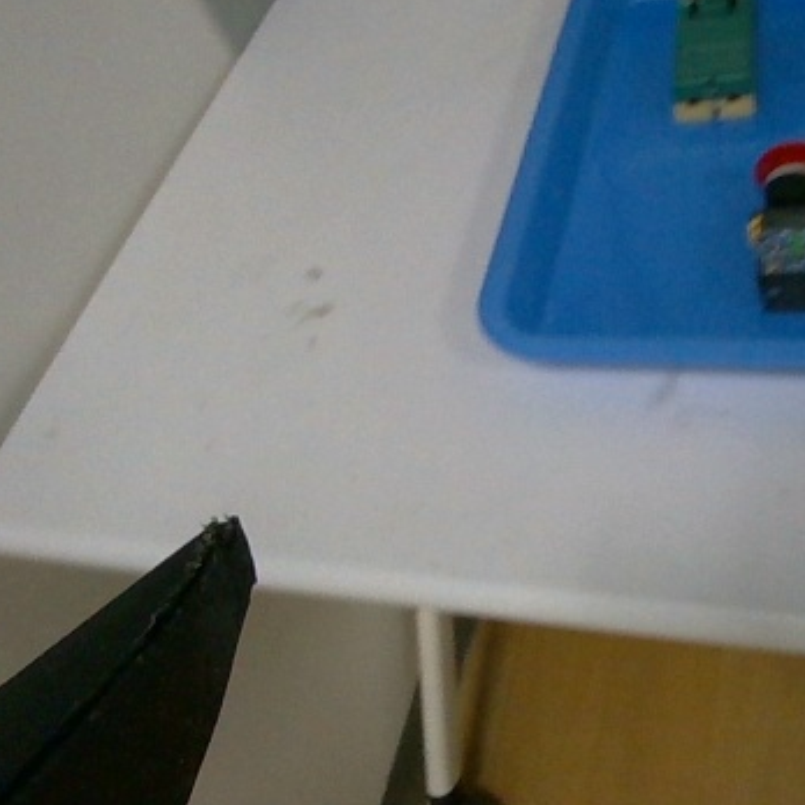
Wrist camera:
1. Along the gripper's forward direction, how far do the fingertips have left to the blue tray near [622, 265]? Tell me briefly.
The approach-axis offset between the TCP and the blue tray near [622, 265] is 35.3 centimeters.
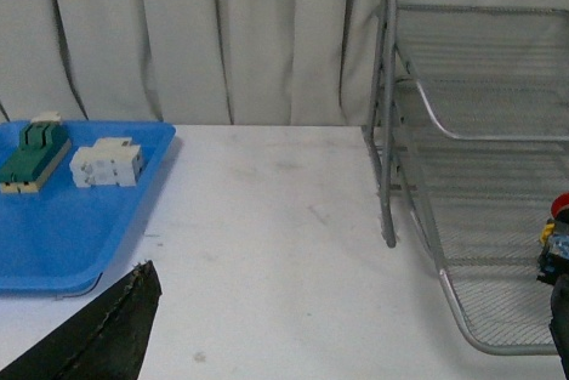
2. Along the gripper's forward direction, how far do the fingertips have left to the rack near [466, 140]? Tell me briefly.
The approach-axis offset between the TCP and the rack near [466, 140] is 26.7 centimeters.
